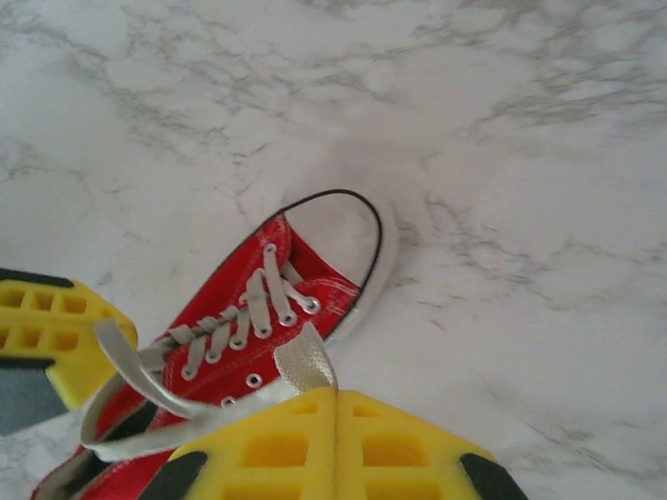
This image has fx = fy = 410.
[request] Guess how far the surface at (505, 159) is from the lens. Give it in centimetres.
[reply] That's 27.7 centimetres.
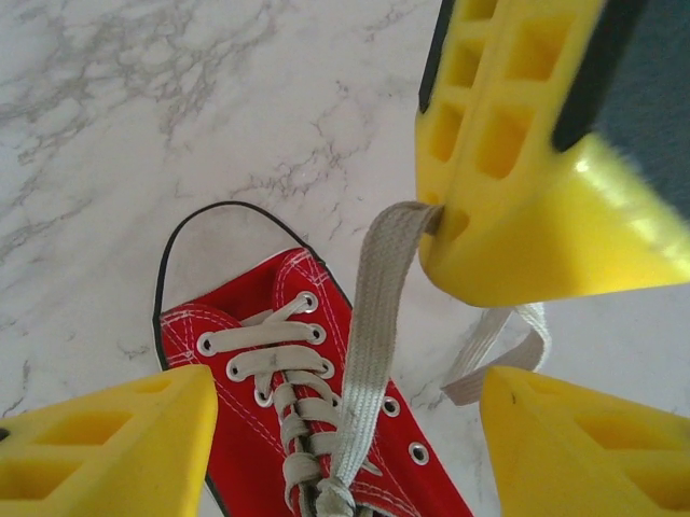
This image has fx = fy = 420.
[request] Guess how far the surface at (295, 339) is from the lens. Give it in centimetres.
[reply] That's 16.5 centimetres.
